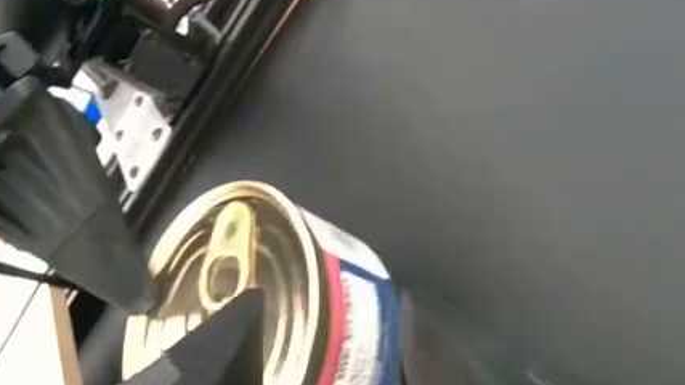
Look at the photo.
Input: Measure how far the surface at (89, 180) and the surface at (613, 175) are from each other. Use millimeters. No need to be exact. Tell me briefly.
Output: Somewhere around 162 mm.
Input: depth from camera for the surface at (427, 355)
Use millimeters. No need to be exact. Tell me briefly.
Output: 94 mm, roughly.
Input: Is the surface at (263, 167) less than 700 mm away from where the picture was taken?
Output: Yep.
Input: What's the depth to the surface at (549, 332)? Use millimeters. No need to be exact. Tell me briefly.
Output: Close to 159 mm.
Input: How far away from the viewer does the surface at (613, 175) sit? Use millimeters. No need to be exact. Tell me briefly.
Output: 162 mm, roughly.
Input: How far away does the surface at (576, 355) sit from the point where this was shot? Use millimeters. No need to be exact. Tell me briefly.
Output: Around 153 mm.
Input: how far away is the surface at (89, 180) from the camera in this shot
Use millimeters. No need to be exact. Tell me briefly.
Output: About 161 mm.
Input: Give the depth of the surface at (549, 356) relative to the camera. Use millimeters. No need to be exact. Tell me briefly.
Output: Somewhere near 157 mm.
